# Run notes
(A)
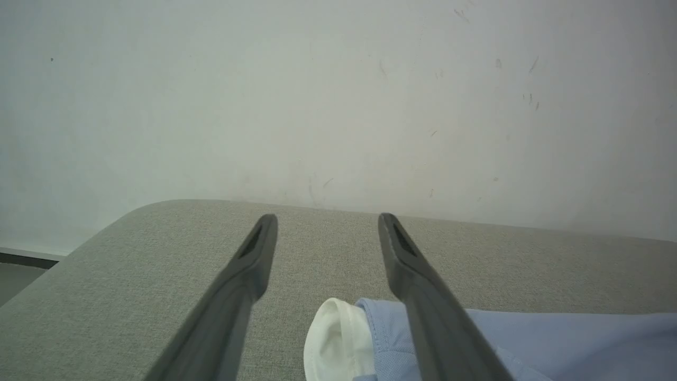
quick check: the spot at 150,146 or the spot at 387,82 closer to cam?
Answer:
The spot at 387,82.
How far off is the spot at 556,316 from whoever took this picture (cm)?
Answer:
About 24.3 cm.
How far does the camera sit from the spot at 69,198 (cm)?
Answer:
About 63.4 cm.
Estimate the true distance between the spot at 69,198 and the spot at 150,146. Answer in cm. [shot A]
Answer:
About 30.8 cm.
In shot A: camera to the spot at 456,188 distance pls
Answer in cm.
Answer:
About 55.6 cm.
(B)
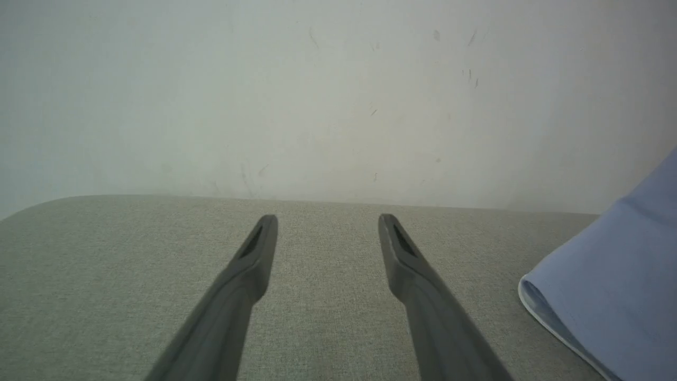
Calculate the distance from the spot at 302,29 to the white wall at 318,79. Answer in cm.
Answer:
About 7.6 cm.
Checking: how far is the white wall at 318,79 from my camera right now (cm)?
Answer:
About 43.8 cm.
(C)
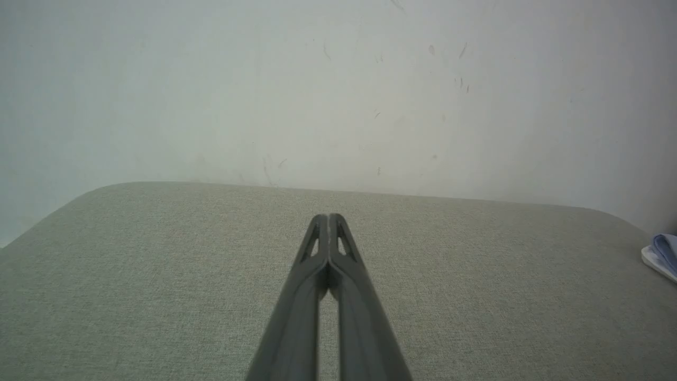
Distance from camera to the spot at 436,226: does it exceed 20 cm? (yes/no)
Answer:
Yes.
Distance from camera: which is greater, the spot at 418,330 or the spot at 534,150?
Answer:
The spot at 534,150.
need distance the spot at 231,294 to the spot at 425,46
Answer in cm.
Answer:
About 51.7 cm.
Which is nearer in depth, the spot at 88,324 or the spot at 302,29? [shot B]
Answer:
The spot at 88,324.
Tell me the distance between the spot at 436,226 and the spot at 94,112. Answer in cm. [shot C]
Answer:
About 69.2 cm.
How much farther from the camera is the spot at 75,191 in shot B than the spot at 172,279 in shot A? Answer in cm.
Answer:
22.4 cm.
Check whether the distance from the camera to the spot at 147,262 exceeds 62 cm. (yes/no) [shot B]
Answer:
No.
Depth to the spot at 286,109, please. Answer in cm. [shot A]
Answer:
About 50.4 cm.
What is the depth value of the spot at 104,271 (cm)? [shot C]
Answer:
About 25.9 cm.
